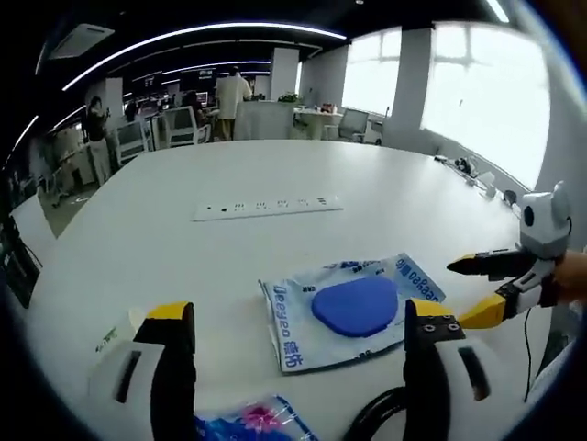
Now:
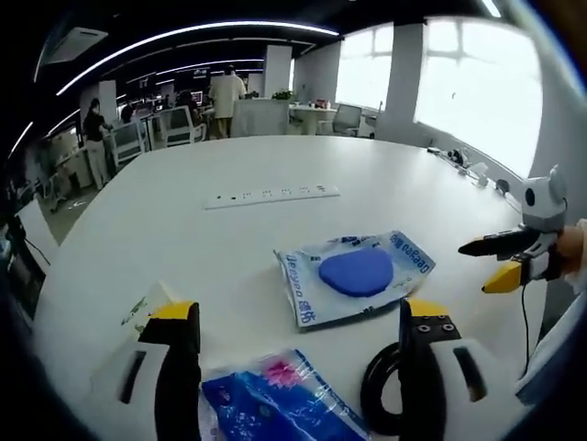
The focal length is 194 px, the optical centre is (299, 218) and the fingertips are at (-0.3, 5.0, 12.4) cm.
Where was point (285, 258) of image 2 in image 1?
[272, 290]
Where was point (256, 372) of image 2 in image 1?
[231, 419]
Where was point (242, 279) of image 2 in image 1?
[225, 309]
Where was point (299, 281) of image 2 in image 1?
[287, 318]
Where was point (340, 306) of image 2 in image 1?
[333, 348]
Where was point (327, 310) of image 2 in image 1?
[318, 352]
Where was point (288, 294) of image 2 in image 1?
[272, 334]
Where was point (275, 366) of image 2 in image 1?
[254, 411]
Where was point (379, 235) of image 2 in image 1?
[384, 260]
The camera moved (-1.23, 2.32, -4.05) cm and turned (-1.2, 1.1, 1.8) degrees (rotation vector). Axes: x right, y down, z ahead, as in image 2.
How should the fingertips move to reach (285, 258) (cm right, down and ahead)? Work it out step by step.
Match in image 1: (272, 290)
Lens distortion: too large to triangulate
Depth by eye: about 23.3 cm
Right of the camera = (x - centre x) * depth / focal length = (285 - 299) * 23.3 / 194 = -1.7 cm
Down from the camera = (y - centre y) * depth / focal length = (258 - 218) * 23.3 / 194 = 4.8 cm
Offset = (right, down, depth) - fingertips = (-1.7, 4.8, 23.3) - (-0.3, 5.0, 12.4) = (-1.4, -0.2, 10.9) cm
Would the fingertips close on that exact spot? no
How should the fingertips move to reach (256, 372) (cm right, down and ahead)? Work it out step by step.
Match in image 1: (231, 419)
Lens distortion: too large to triangulate
Depth by eye: about 13.3 cm
Right of the camera: about -4.0 cm
Down from the camera: about 14.1 cm
Offset = (right, down, depth) - fingertips = (-4.0, 14.1, 13.3) - (-0.3, 5.0, 12.4) = (-3.7, 9.1, 0.9) cm
Would the fingertips close on that exact spot? no
